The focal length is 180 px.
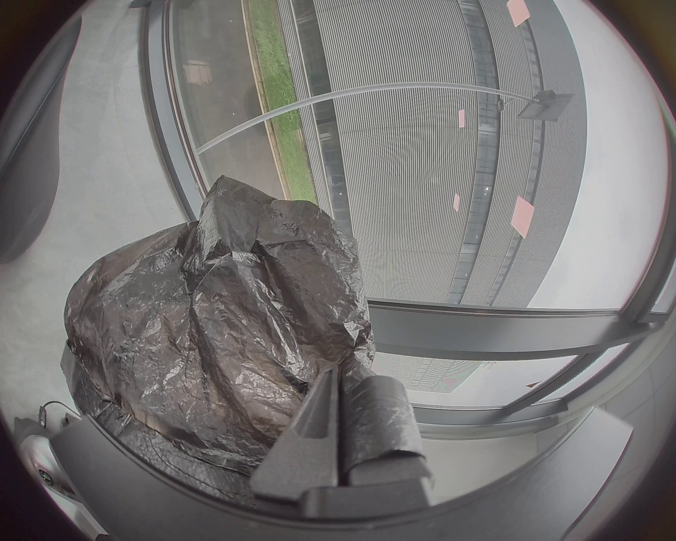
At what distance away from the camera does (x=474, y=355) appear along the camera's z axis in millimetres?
442

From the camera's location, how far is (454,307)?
55.1cm

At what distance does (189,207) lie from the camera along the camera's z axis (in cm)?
51.5

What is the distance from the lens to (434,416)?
1.114m

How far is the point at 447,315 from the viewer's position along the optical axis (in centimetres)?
54.0

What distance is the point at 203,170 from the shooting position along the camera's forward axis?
0.501 m

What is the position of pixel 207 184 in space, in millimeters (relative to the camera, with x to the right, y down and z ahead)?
(-479, -315, 535)

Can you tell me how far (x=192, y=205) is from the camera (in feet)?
1.695

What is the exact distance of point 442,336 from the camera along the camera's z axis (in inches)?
19.47

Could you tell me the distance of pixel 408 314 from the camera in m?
0.575

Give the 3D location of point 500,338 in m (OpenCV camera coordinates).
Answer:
(0.513, 0.214, 0.436)

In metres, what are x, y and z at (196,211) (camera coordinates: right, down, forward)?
(-0.514, -0.214, 0.535)
